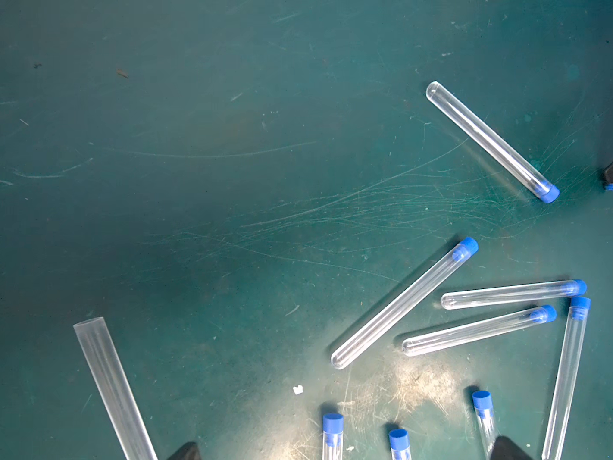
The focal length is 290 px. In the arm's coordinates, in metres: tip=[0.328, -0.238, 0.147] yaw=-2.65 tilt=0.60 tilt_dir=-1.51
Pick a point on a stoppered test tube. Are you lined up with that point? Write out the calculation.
Stoppered test tube: at (417, 345)
Spot straight below the gripper: (299, 353)
Offset right in the picture ≈ 0.100 m
Offset up in the picture ≈ 0.001 m
Picture right, in the arm's axes = (cos(yaw), sin(yaw)) = (cos(-2.65), sin(-2.65)) = (-0.882, -0.472)
Picture up, in the arm's axes = (-sin(yaw), cos(yaw)) = (0.472, -0.882)
Move = offset right · picture right + offset up · picture up = 0.100 · (-0.882, -0.472) + 0.001 · (0.472, -0.882) = (-0.088, -0.048) m
New position = tip + move = (0.328, -0.238) + (-0.088, -0.048) = (0.240, -0.286) m
Distance to move = √((-0.088)² + (-0.048)²) = 0.100 m
Lined up (within 0.02 m)? 0.100 ≥ 0.02, so no
